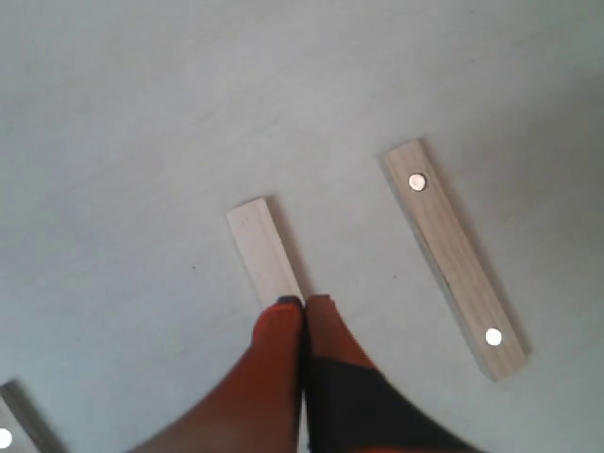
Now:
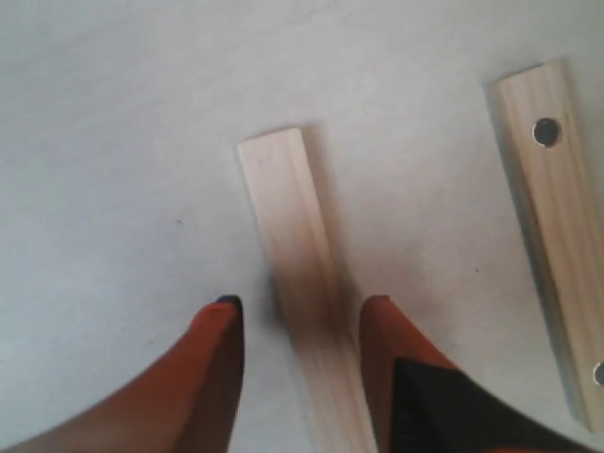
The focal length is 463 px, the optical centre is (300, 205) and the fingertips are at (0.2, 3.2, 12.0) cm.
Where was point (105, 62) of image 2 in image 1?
[134, 172]
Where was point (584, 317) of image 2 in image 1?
[470, 297]
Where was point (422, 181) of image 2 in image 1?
[347, 222]
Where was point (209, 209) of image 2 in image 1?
[211, 256]
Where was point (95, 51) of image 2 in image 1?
[127, 166]
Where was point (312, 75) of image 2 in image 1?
[268, 164]
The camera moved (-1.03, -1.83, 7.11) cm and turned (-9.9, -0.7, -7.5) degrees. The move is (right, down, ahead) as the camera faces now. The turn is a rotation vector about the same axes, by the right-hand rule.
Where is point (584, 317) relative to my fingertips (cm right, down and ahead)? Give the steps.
Same point in image 1: (470, 297)
Lens distortion: small
With the camera's turn undone = (470, 297) rotated by (9.9, 0.7, 7.5) degrees = (464, 237)
Parallax in x = 464 − 584 = -120 px
Pixels from centre = 464 − 300 = 164 px
Depth = (focal length × move right − pixels from centre × move ahead) ÷ parallax = (463 × (-1.03) − 164 × 7.11) ÷ (-120) = (-476.89 − 1166.04) ÷ (-120) = -1642.93 ÷ (-120) = 13.7 cm
Right of the camera = (x − centre x) × depth ÷ focal length = (584 − 300) × 13.7 ÷ 463 = 8.4 cm
Down from the camera = (y − centre y) × depth ÷ focal length = (317 − 205) × 13.7 ÷ 463 = 3.3 cm
From the fingertips = (right, down, depth) − fingertips = (8.4, 3.3, 13.7) − (0.2, 3.2, 12.0) = (8.2, 0.1, 1.7) cm
Between the fingers? no
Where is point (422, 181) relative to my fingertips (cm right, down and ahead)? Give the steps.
Same point in image 1: (347, 222)
Lens distortion: small
With the camera's turn undone = (347, 222) rotated by (9.9, 0.7, 7.5) degrees = (356, 148)
Parallax in x = 356 − 422 = -66 px
Pixels from centre = 356 − 300 = 56 px
Depth = (focal length × move right − pixels from centre × move ahead) ÷ parallax = (463 × (-1.03) − 56 × 7.11) ÷ (-66) = (-476.89 − 398.16) ÷ (-66) = -875.05 ÷ (-66) = 13.3 cm
Right of the camera = (x − centre x) × depth ÷ focal length = (422 − 300) × 13.3 ÷ 463 = 3.5 cm
Down from the camera = (y − centre y) × depth ÷ focal length = (181 − 205) × 13.3 ÷ 463 = -0.7 cm
From the fingertips = (right, down, depth) − fingertips = (3.5, -0.7, 13.3) − (0.2, 3.2, 12.0) = (3.3, -3.9, 1.3) cm
Between the fingers? no
